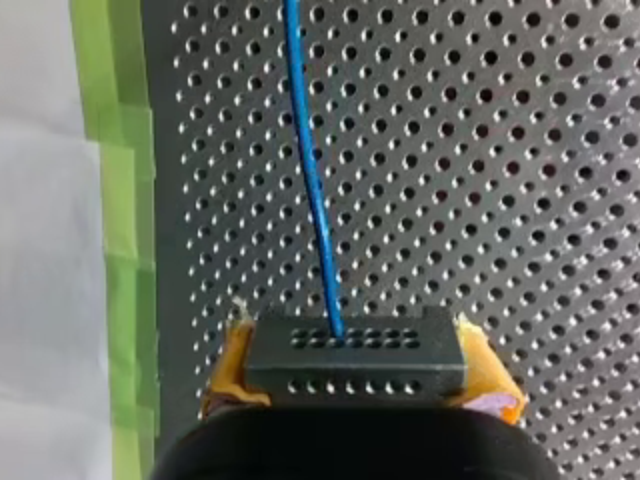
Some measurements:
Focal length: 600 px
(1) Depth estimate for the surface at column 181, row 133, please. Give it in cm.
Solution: Roughly 40.3 centimetres
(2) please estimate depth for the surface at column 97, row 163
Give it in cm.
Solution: Roughly 42.8 centimetres
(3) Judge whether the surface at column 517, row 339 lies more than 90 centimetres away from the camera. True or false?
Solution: False
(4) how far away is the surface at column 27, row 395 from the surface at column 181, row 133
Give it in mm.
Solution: Roughly 290 millimetres
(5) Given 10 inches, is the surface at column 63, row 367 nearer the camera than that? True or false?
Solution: False
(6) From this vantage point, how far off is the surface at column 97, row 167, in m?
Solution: Roughly 0.429 metres
